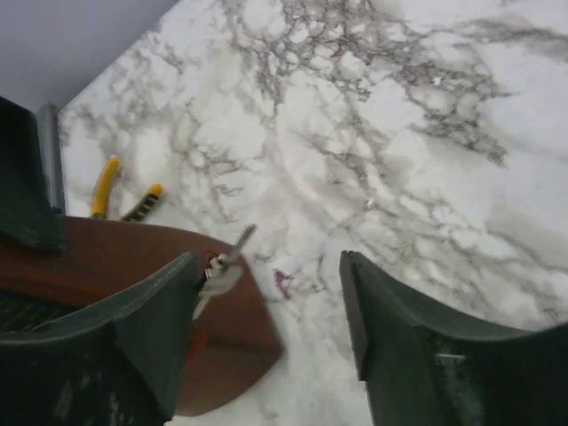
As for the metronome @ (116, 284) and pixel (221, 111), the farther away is pixel (221, 111).
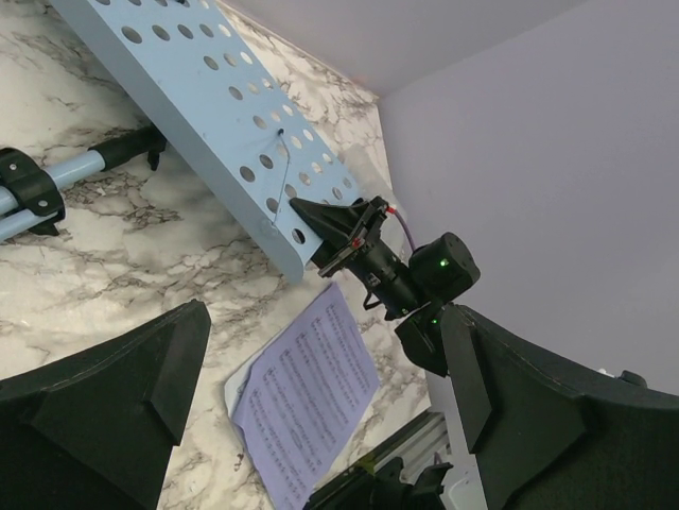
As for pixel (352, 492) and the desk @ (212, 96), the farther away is pixel (352, 492).
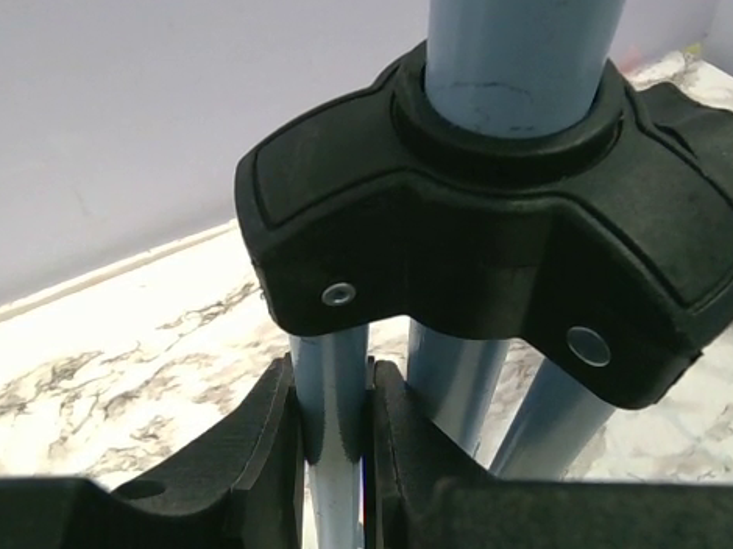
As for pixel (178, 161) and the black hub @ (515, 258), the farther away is pixel (178, 161).
